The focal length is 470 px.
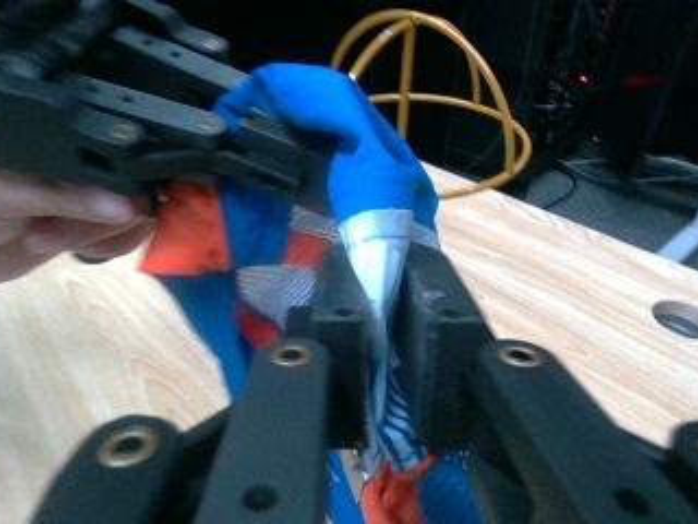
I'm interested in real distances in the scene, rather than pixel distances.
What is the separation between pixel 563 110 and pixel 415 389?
2051mm

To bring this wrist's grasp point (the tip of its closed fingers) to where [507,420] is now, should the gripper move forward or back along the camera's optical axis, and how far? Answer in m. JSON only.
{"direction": "back", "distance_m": 0.056}

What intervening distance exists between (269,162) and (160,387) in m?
0.30

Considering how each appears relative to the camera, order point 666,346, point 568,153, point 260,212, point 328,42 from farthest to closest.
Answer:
1. point 568,153
2. point 328,42
3. point 666,346
4. point 260,212

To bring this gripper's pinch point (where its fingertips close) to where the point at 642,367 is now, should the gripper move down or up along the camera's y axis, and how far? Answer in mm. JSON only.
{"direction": "down", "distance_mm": 77}

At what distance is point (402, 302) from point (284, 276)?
0.224 ft

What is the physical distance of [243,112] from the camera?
138 millimetres

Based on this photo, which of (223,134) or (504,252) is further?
(504,252)

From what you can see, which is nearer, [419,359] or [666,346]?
[419,359]

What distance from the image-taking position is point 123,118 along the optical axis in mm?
126

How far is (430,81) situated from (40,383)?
1.57 metres

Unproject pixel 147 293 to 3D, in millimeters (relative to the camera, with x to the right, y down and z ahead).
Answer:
(-204, 32, 470)

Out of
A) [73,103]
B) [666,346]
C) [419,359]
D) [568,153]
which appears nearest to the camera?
[419,359]

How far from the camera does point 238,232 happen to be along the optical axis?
0.486ft

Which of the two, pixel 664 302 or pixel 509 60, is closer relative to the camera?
pixel 664 302

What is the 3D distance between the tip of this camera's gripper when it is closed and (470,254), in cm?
42.6

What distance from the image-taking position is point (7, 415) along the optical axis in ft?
1.17

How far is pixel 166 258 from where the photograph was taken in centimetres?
14.9

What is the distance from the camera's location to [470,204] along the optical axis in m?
0.60

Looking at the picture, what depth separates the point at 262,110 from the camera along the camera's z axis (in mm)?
139

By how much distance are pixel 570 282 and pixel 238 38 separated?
1.13m

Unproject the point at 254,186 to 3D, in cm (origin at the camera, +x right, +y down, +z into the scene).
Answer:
(-2.8, -2.2, 13.8)

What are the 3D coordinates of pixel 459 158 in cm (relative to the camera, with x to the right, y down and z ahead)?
(40.2, -38.1, 175.6)

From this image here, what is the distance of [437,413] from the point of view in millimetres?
75

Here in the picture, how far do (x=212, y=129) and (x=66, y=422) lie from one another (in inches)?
12.91

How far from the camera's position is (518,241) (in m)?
0.54

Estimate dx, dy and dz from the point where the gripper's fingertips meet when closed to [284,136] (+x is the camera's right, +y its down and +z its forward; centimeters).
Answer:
(-2.3, -4.5, 2.3)
